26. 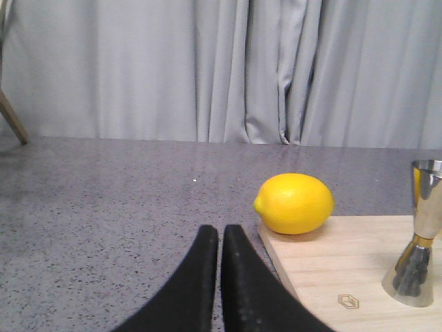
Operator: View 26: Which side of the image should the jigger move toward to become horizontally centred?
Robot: left
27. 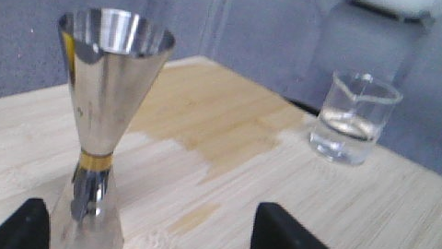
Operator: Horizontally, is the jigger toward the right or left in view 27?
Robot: left
